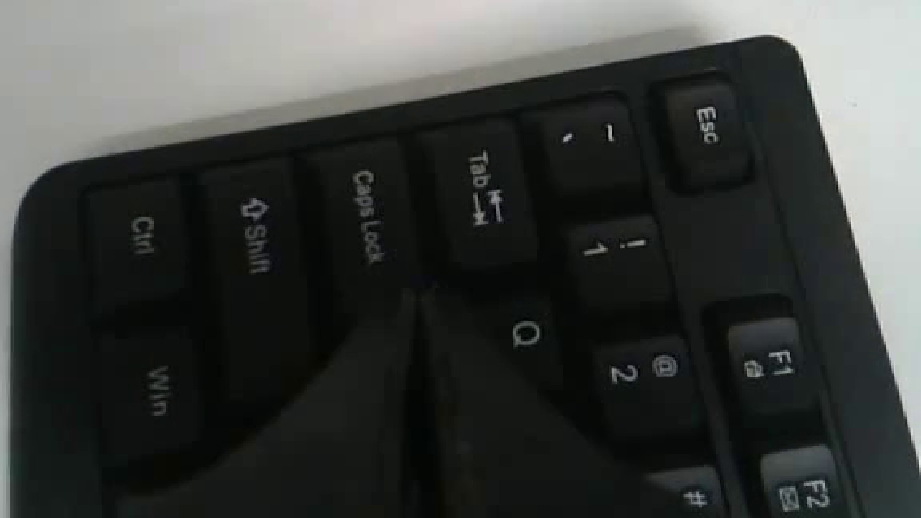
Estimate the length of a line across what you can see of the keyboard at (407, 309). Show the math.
Actual size ≈ 13.7 cm
Opposite edges: (13, 309), (872, 309)
Size in pixels = 872 − 13 = 859 px
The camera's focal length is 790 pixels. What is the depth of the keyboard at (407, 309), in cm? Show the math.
Depth = focal length × actual size ÷ size in pixels = 790 × 13.7 ÷ 859 = 12.6 cm
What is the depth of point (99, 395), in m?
0.12
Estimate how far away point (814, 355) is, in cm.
12.1
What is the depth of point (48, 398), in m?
0.13
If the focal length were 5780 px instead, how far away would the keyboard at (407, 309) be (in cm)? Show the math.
Depth = focal length × actual size ÷ size in pixels = 5780 × 13.7 ÷ 859 = 92.2 cm
